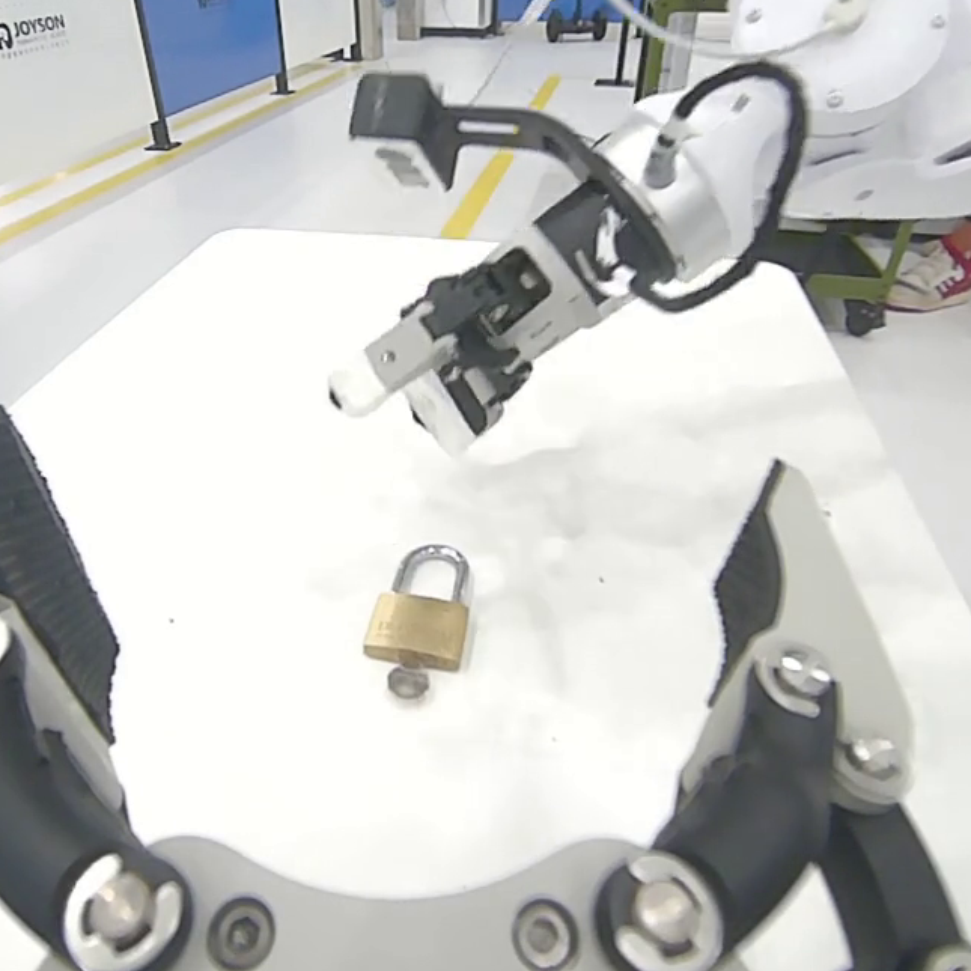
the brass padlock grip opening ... 4.3cm
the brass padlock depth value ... 32.9cm
